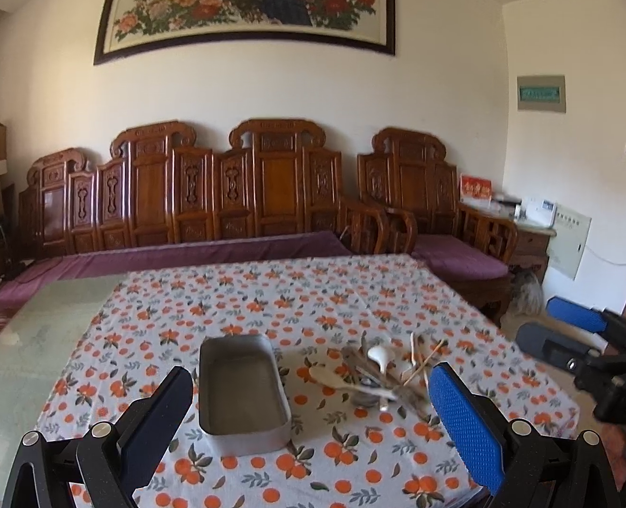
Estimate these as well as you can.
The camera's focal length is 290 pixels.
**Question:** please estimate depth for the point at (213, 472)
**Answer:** About 28.0 cm from the camera.

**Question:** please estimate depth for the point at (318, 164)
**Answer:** About 156.7 cm from the camera.

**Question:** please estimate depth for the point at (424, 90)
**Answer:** About 158.6 cm from the camera.

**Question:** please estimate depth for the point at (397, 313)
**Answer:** About 67.1 cm from the camera.

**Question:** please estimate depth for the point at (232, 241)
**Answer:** About 145.7 cm from the camera.

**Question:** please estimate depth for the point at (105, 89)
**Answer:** About 119.0 cm from the camera.

